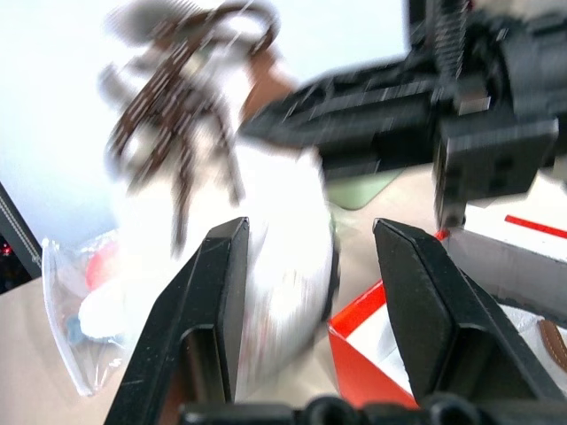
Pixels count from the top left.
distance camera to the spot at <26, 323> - 406 mm
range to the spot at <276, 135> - 111 mm
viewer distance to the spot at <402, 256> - 83 mm
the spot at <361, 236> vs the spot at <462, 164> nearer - The spot at <462, 164>
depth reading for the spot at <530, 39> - 98 mm
